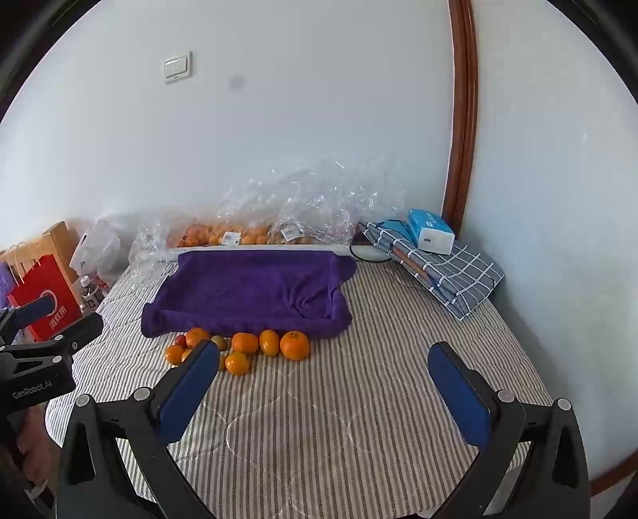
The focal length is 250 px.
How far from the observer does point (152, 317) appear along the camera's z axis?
34.5 cm

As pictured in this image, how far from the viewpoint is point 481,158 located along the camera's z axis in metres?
0.53

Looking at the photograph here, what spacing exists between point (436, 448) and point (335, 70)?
2.564ft

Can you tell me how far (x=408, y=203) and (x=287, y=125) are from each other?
16.30 inches

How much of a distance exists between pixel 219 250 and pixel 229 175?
9.00 inches

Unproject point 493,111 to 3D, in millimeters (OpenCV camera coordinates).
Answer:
(446, -417, 422)

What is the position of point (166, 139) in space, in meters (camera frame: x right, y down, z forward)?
(-0.443, -0.374, 0.517)

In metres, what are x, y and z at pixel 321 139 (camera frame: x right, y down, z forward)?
(-0.006, -0.343, 0.576)

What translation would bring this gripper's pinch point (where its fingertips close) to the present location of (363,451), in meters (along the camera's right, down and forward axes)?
(0.046, 0.173, 0.099)

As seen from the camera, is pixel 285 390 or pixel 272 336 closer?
pixel 285 390

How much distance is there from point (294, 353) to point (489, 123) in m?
0.71

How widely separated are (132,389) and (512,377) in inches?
23.81

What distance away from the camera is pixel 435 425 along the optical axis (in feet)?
0.81

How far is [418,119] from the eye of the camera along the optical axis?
21.82 inches

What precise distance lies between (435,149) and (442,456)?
28.64 inches

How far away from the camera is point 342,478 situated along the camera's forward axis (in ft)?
0.66

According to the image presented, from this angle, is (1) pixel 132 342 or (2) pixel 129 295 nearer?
(1) pixel 132 342

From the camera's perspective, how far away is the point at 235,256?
1.708ft

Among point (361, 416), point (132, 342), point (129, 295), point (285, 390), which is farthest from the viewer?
point (129, 295)

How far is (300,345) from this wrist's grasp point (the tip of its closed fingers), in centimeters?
21.4

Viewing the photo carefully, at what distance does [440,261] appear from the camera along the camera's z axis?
20.09 inches

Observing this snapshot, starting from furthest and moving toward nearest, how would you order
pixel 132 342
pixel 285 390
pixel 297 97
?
pixel 297 97 → pixel 132 342 → pixel 285 390

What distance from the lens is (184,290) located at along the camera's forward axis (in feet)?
1.47

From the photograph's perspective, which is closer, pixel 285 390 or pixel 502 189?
pixel 285 390

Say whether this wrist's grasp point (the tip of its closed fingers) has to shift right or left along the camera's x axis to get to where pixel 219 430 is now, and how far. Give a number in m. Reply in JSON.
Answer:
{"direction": "left", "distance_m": 0.131}

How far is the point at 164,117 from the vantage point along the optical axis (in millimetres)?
479

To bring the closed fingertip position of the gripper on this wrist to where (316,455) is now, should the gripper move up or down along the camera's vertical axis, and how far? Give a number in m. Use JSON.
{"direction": "down", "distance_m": 0.175}
